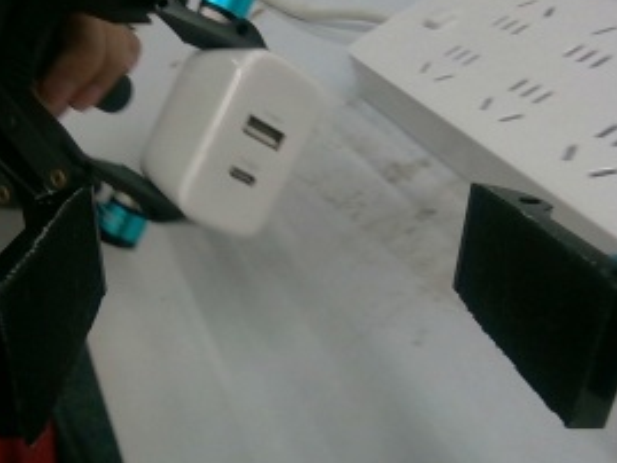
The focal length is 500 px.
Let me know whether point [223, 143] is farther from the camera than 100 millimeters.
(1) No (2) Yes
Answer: (2) Yes
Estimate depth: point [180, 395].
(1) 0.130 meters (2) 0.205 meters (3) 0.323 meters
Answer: (2) 0.205 meters
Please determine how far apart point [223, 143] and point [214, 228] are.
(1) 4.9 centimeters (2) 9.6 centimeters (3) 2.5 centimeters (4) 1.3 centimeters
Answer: (3) 2.5 centimeters
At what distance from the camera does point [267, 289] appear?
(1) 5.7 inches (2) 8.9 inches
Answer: (2) 8.9 inches
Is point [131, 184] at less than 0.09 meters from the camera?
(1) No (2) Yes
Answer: (1) No
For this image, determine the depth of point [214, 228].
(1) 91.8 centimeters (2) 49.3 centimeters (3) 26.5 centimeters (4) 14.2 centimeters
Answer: (4) 14.2 centimeters
